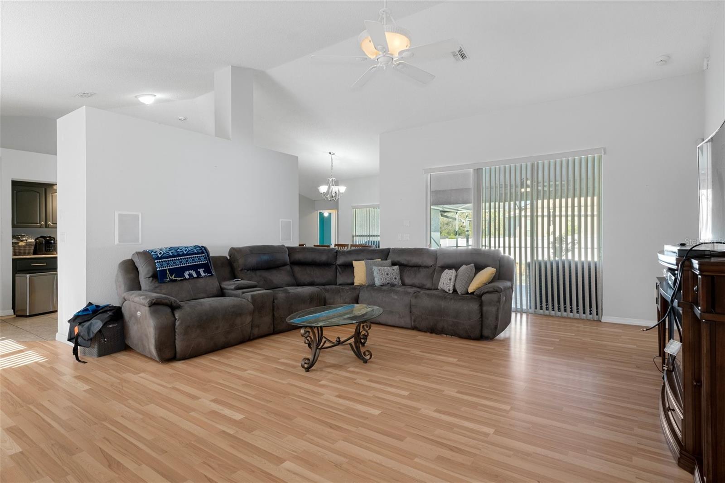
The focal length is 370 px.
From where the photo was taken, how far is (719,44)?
3.29 m

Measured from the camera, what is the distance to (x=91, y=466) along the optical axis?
6.00 feet

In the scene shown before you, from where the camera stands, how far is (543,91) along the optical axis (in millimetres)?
4969

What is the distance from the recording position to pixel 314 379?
2932 millimetres

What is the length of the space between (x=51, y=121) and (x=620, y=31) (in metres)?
7.95

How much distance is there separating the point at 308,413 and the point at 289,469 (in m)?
0.56

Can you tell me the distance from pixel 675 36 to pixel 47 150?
8.50 meters

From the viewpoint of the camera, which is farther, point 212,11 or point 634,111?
point 634,111

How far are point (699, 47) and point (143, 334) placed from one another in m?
6.12

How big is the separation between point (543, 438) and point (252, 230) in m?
4.73

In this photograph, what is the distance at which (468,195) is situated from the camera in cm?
599

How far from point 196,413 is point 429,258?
3494 mm

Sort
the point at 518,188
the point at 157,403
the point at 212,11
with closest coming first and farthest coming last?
the point at 157,403, the point at 212,11, the point at 518,188

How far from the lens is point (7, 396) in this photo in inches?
104

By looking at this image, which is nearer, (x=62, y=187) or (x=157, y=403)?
(x=157, y=403)

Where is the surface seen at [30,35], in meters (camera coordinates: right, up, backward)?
(-3.20, 1.98, -3.61)

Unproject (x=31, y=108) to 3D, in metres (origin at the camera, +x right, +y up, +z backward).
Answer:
(-4.88, 1.96, -5.52)

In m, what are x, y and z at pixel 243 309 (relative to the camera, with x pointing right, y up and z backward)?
(-1.23, -0.70, -3.88)

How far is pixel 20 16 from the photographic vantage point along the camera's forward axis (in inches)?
131

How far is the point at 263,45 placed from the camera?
181 inches

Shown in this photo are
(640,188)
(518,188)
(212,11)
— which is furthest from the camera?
(518,188)

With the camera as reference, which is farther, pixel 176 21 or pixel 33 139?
pixel 33 139

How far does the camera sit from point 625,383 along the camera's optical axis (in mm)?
2795
